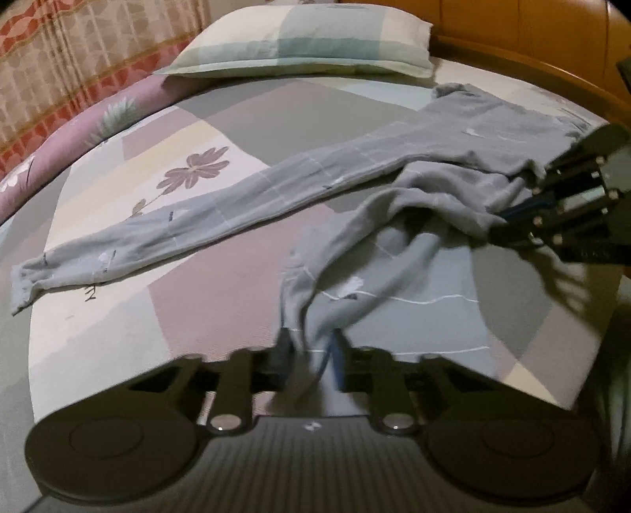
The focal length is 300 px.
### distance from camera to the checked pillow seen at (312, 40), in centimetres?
The checked pillow seen at (312, 40) sits about 51.1 centimetres away.

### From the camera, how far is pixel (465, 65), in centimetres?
About 60.5 centimetres.

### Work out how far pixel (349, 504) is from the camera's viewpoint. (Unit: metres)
It's roughly 0.037 metres from the lens.

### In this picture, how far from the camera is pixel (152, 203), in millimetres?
325 millimetres from the camera.

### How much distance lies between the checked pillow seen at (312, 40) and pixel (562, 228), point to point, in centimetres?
~62.7 centimetres

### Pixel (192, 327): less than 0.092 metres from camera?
Nope

